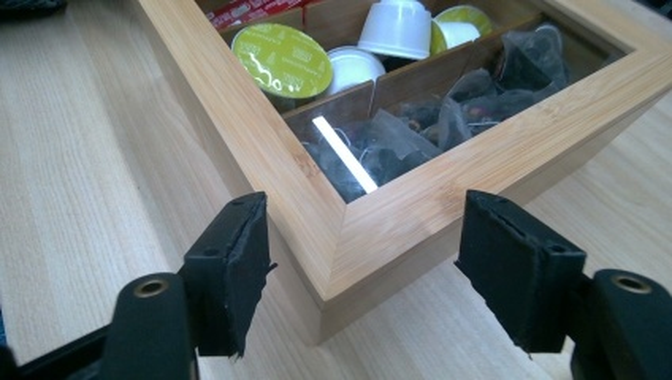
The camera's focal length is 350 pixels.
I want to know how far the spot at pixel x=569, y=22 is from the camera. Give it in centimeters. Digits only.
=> 20.5
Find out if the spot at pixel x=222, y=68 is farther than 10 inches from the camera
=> no
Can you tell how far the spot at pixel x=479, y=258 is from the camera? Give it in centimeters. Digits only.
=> 8.8
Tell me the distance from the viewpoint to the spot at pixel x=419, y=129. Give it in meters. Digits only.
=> 0.181
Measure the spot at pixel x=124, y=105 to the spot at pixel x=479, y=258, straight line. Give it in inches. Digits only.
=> 10.1
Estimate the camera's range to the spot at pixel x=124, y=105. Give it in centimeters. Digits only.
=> 24.5
